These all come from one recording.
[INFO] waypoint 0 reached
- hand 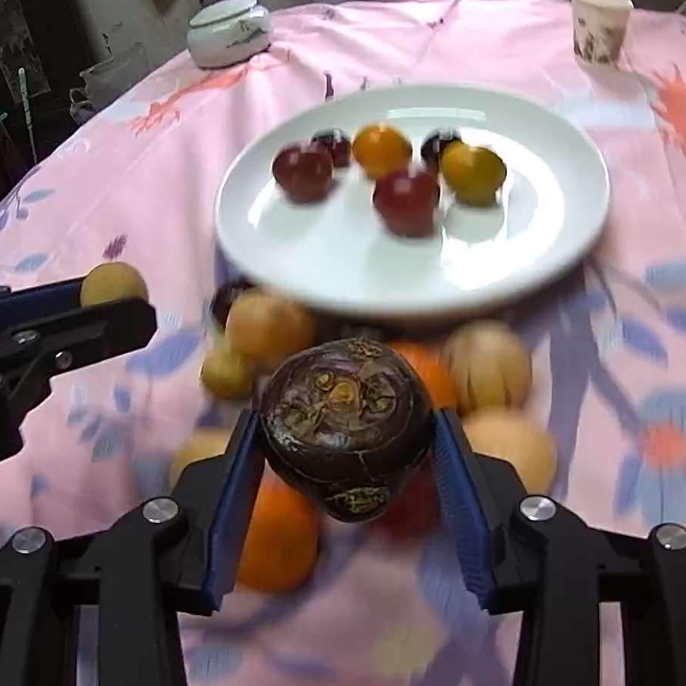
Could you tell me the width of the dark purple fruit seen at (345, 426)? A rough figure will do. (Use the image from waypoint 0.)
4 cm
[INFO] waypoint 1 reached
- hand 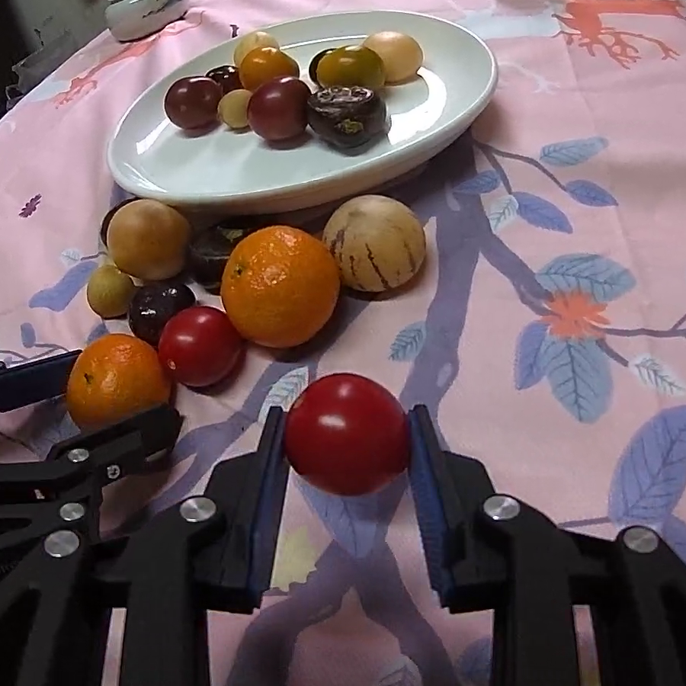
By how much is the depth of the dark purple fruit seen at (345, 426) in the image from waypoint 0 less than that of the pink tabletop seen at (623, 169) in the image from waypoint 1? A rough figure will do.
10 cm
